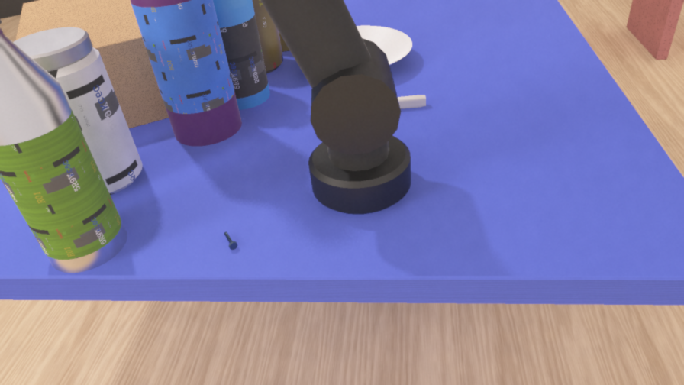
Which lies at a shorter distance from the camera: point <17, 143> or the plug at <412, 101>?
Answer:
point <17, 143>
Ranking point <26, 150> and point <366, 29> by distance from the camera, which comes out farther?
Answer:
point <366, 29>
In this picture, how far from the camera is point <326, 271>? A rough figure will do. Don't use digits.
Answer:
forty-one centimetres
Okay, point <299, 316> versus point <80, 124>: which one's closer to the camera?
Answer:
point <80, 124>
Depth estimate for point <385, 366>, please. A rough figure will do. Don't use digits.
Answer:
one hundred ten centimetres
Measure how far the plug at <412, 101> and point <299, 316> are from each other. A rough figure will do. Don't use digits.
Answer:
seventy-seven centimetres
